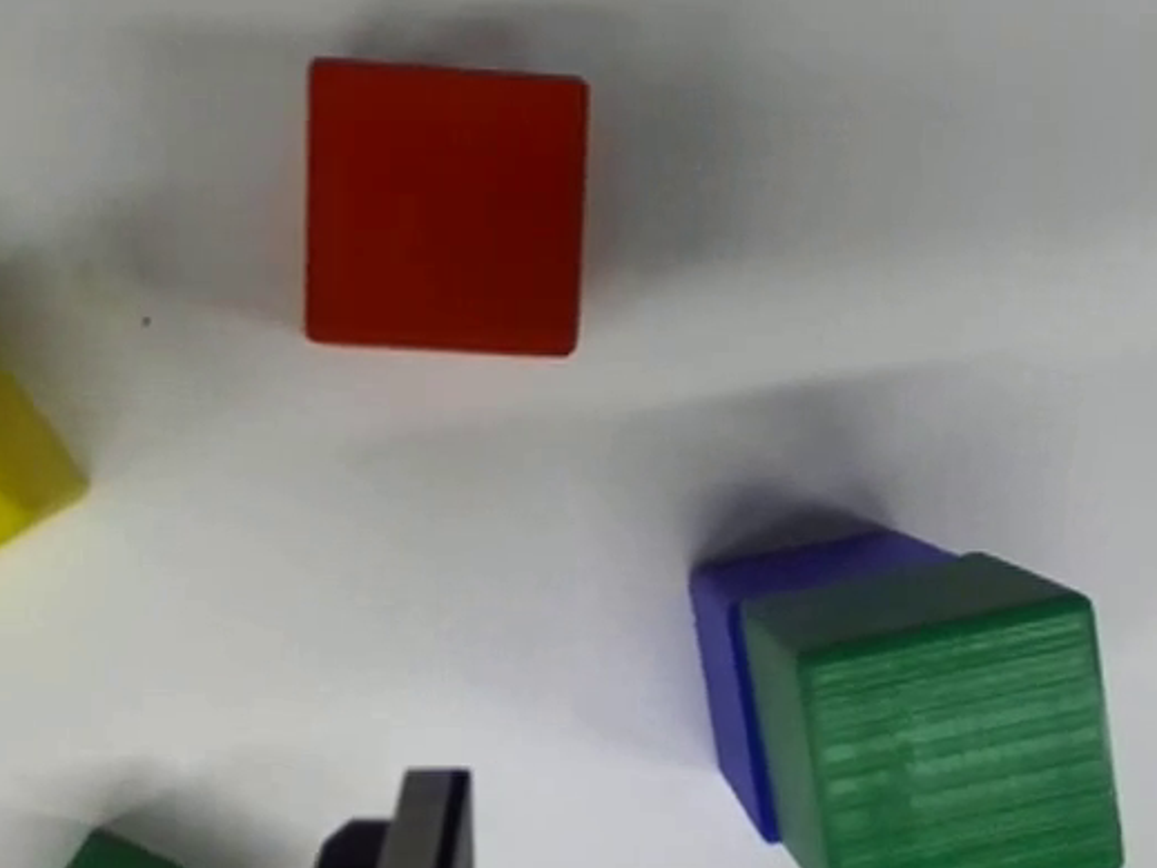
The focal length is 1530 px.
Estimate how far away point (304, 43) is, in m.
0.313
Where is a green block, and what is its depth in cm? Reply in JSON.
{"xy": [926, 663], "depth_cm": 24.4}
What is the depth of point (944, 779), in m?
0.248
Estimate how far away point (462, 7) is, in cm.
31.4
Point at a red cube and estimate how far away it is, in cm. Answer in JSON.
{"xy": [440, 143], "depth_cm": 27.2}
